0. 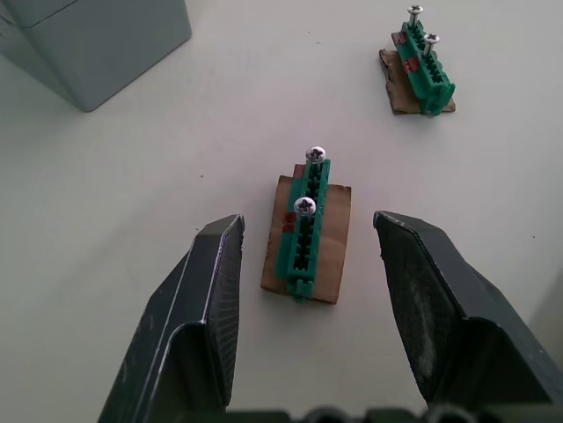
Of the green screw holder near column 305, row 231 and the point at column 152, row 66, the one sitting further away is the point at column 152, row 66.
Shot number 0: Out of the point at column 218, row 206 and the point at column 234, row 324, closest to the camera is the point at column 234, row 324.
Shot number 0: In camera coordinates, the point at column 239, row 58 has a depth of 6.6 inches.
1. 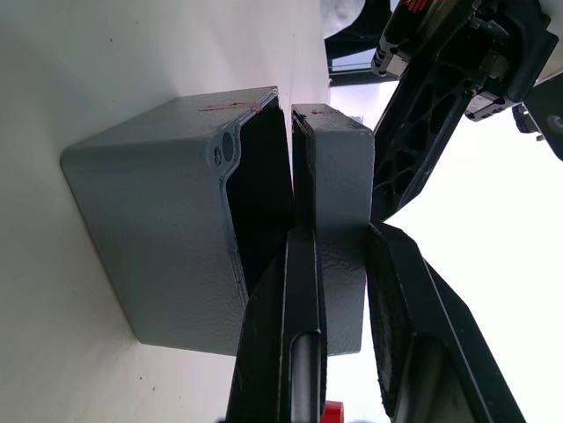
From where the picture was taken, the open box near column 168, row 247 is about 3.6 inches away.
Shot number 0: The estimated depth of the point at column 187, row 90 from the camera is 6.2 inches.
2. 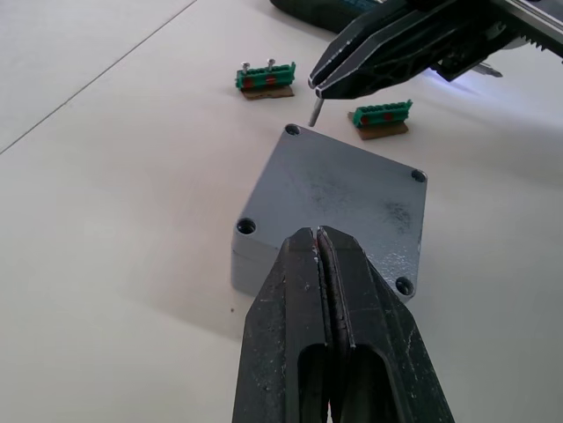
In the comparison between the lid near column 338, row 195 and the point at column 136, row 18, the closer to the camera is the lid near column 338, row 195.
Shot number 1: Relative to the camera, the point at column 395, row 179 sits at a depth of 5.0 inches.
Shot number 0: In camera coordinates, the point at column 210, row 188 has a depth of 5.2 inches.
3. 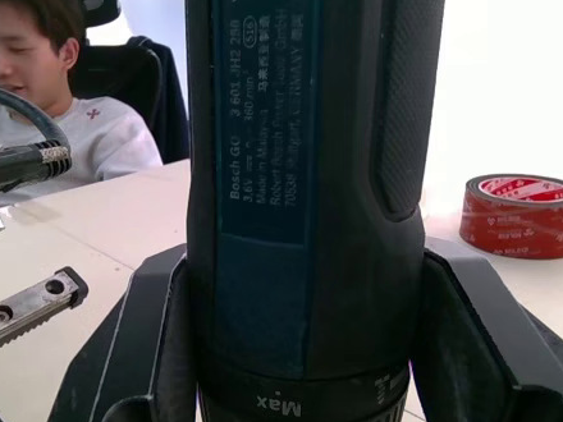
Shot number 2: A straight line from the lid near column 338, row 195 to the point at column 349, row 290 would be 3.6 inches long.
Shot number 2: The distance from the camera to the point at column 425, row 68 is 5.8 inches.
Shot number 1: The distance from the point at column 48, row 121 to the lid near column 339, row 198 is 2.9 inches.
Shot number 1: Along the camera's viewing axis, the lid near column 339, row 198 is 3.4 inches out.
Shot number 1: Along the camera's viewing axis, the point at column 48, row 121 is 3.3 inches out.
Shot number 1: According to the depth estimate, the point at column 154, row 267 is 3.7 inches from the camera.
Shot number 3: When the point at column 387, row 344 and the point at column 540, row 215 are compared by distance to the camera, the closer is the point at column 387, row 344.
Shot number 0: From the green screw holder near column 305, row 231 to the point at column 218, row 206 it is 1.5 inches.
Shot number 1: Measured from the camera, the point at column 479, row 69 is 4.8 inches away.
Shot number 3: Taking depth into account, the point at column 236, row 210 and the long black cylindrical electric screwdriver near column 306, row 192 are 0.4 inches apart.
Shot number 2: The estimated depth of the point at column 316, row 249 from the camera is 3.1 inches.
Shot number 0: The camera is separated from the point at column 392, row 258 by 3.4 inches.
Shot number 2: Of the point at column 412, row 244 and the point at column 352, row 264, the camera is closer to the point at column 352, row 264.
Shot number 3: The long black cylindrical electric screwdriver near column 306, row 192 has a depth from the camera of 2.6 inches.
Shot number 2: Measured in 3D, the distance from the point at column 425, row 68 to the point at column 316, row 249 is 4.4 inches.
